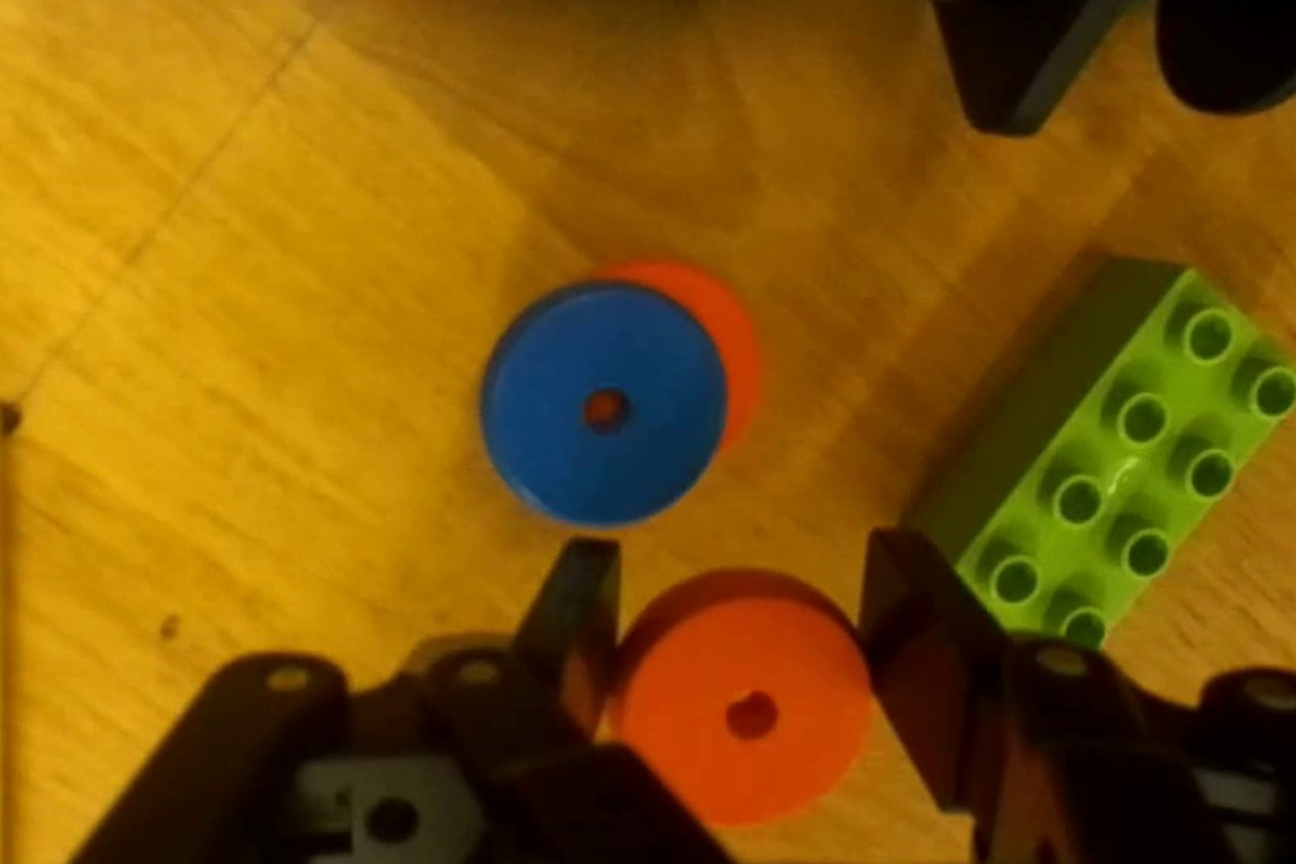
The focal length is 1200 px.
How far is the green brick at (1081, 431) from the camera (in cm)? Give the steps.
Actual size: about 3.6 cm
Endpoints: (1016, 379), (1197, 525)
Size in the image = sqrt((1197 - 1016)^2 + (525 - 379)^2) = 233 px
Distance from the camera = focal length * actual size / size in the image = 1200 * 3.6 / 233 = 18.5 cm
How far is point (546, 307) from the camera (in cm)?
17.2
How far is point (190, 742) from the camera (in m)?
0.110
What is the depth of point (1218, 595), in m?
0.221
